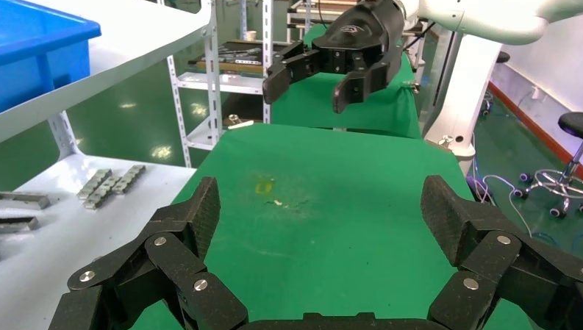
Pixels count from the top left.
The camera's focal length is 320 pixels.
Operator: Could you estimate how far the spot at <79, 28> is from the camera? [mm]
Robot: 334
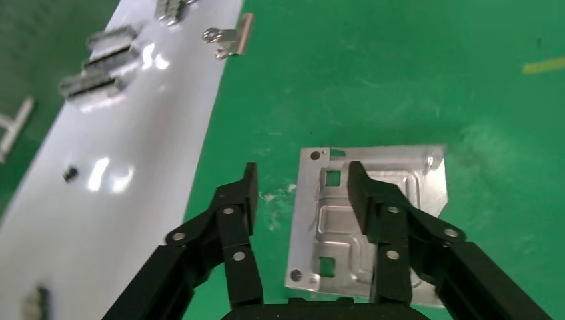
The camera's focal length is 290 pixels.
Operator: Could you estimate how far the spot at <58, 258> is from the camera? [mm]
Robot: 342
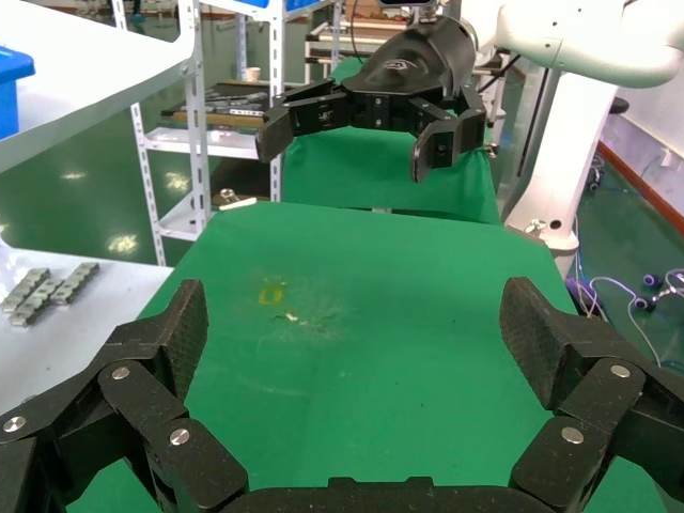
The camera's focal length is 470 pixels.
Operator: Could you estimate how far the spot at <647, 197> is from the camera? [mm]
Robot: 2832
